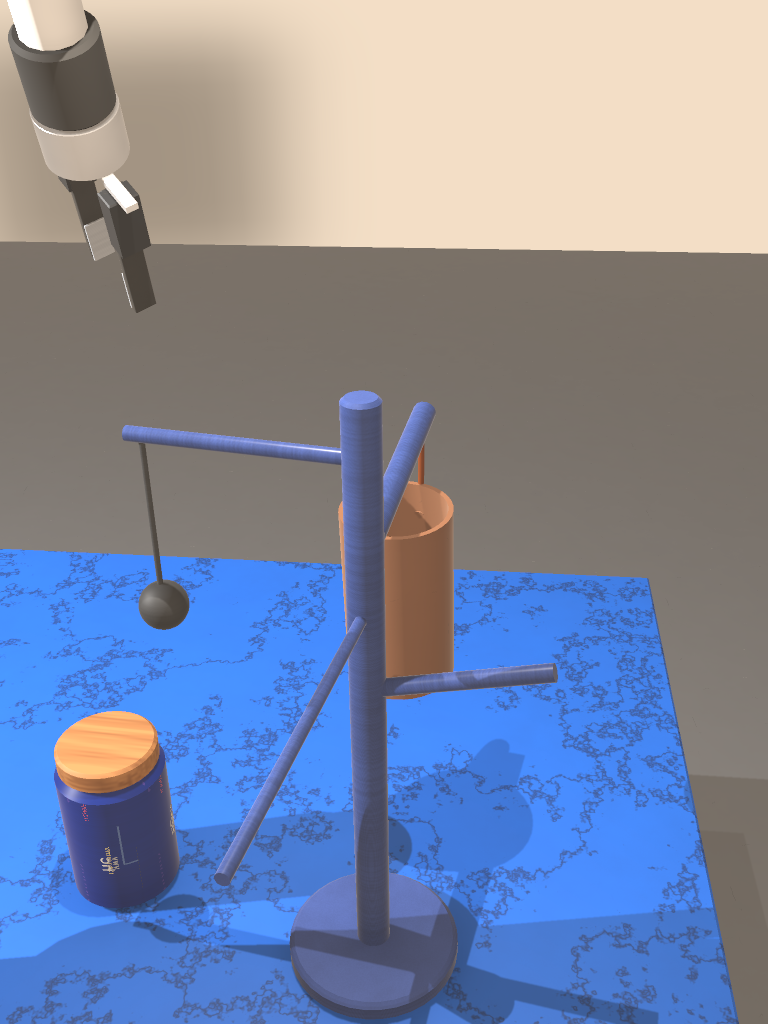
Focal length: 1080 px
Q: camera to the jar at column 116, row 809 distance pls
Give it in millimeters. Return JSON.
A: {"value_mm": 646}
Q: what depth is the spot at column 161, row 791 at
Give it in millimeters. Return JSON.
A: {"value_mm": 669}
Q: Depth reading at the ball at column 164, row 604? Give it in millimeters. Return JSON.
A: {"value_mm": 564}
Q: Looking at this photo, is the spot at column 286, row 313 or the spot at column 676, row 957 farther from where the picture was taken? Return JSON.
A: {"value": "spot at column 286, row 313"}
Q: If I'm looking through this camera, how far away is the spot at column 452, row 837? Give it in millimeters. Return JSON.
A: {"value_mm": 742}
